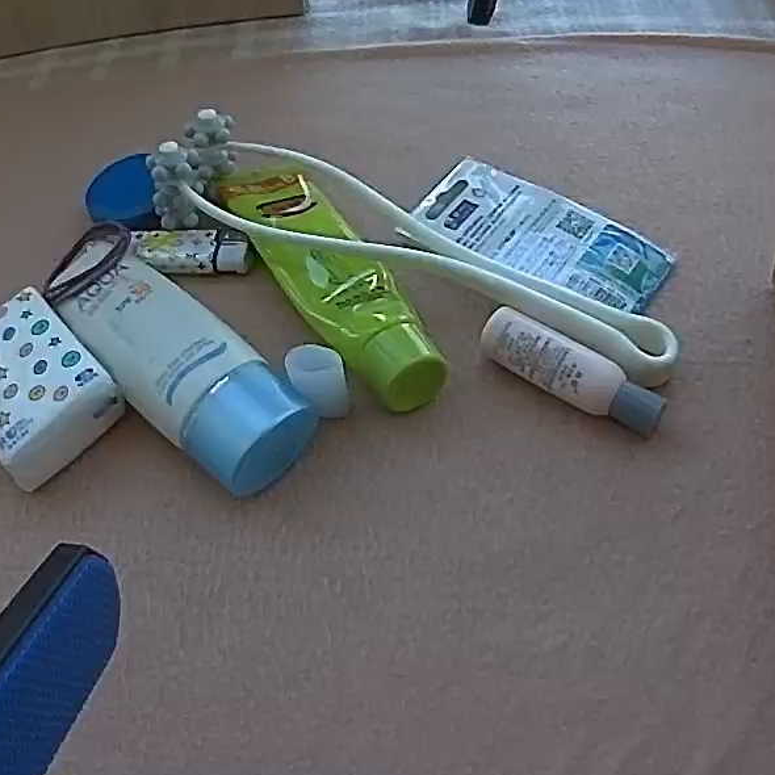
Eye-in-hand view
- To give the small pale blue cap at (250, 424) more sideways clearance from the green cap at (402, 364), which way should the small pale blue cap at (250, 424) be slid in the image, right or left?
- Left.
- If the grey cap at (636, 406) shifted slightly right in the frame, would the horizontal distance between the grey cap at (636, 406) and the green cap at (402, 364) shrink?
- No.
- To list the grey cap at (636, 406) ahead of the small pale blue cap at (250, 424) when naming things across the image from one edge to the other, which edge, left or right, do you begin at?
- Right.
